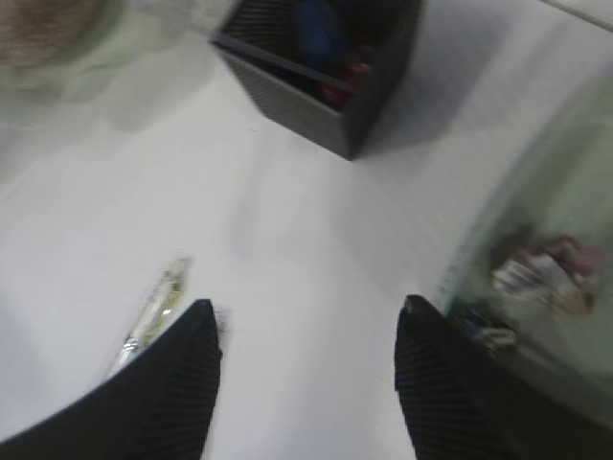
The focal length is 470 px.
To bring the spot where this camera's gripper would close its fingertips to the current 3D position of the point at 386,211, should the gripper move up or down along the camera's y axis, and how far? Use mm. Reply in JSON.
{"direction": "up", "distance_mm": 26}

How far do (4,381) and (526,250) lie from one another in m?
0.343

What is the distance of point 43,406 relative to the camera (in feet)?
1.015

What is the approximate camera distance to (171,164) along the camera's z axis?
313 mm

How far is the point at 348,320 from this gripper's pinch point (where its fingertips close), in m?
0.178

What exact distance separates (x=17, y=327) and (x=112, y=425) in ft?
0.996

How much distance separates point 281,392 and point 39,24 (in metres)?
0.288

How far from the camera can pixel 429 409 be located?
0.094 m

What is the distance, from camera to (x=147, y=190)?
0.314 m

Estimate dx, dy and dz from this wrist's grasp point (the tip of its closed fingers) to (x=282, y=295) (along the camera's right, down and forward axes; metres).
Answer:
(-0.016, 0.028, 0.177)

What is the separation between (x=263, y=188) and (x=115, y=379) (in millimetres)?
228

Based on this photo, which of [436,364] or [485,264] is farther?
[485,264]

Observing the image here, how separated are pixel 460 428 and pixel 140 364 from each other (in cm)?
5.6

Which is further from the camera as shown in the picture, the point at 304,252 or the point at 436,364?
the point at 304,252

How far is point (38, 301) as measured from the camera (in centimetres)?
31.6

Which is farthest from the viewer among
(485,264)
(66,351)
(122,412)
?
(66,351)

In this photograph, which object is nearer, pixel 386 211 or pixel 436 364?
pixel 436 364

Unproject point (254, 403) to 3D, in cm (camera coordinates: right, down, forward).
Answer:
(-3.4, 12.0, 29.5)

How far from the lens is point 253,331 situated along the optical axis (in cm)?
29.8

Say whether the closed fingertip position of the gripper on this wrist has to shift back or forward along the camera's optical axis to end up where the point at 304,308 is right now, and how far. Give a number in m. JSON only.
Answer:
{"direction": "forward", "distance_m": 0.174}

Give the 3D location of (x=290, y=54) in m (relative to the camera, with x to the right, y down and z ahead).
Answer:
(-0.011, -0.100, 0.299)

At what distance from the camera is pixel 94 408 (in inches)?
2.83

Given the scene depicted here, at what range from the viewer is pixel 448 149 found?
29.1 cm

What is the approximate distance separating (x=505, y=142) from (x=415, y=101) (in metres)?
0.060

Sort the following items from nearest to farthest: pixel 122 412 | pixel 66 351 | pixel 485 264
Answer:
pixel 122 412 < pixel 485 264 < pixel 66 351

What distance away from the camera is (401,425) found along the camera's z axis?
284 millimetres

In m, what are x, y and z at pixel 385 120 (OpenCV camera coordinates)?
(0.049, -0.058, 0.297)
